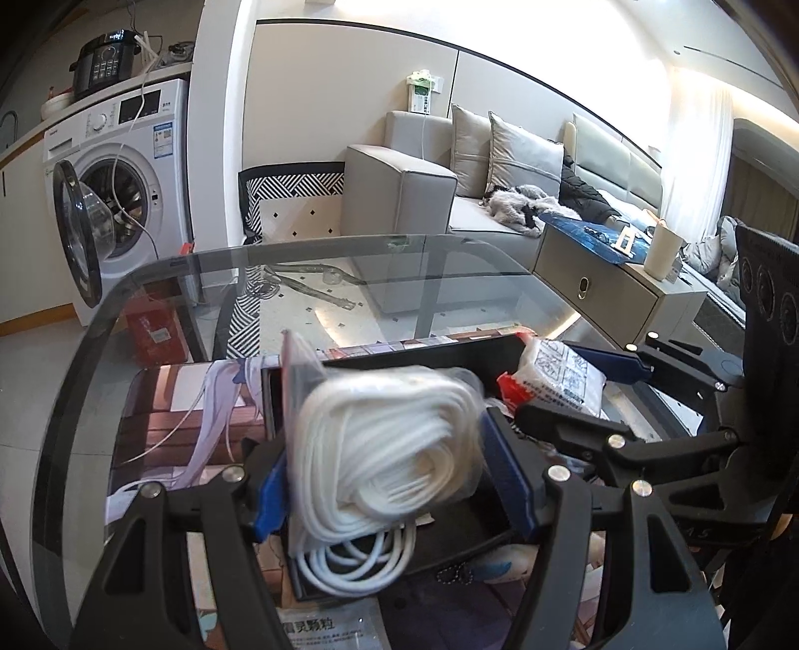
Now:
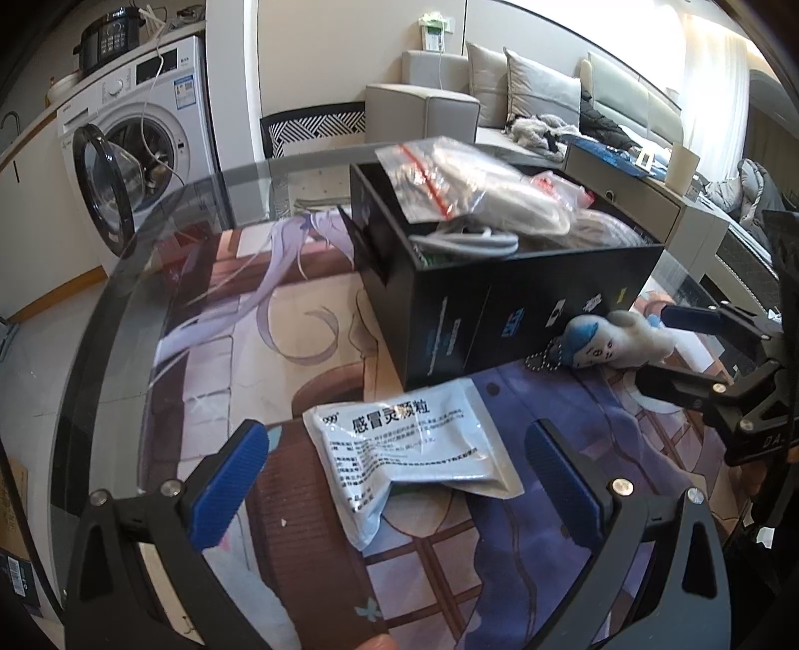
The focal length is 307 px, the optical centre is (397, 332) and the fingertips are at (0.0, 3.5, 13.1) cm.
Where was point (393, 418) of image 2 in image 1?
[303, 629]
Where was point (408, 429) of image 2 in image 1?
[315, 639]
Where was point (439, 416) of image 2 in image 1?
[342, 632]
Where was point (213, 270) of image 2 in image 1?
[149, 423]
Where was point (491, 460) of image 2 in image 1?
out of view
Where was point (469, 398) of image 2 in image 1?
[372, 616]
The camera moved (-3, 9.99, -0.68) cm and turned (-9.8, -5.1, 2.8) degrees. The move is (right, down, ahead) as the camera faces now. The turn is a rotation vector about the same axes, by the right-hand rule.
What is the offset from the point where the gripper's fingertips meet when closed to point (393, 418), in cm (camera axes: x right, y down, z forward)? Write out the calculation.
Match in image 1: (303, 629)
Lens distortion: too large to triangulate
Estimated depth ≈ 13.2 cm
Right of the camera = (x - centre x) × depth / focal length = (393 - 397) × 13.2 / 307 = -0.2 cm
Down from the camera = (y - centre y) × depth / focal length = (418 - 332) × 13.2 / 307 = 3.7 cm
Offset = (right, down, depth) - fingertips = (-0.2, 3.7, 13.2) - (0.0, 3.5, 13.1) = (-0.2, 0.2, 0.1) cm
Between the fingers? yes
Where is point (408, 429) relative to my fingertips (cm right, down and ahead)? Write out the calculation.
Match in image 1: (315, 639)
Lens distortion: too large to triangulate
Estimated depth ≈ 12.8 cm
Right of the camera ≈ 0.5 cm
Down from the camera ≈ 4.2 cm
Offset = (right, down, depth) - fingertips = (0.5, 4.2, 12.8) - (0.0, 3.5, 13.1) = (0.5, 0.7, -0.3) cm
Between the fingers? yes
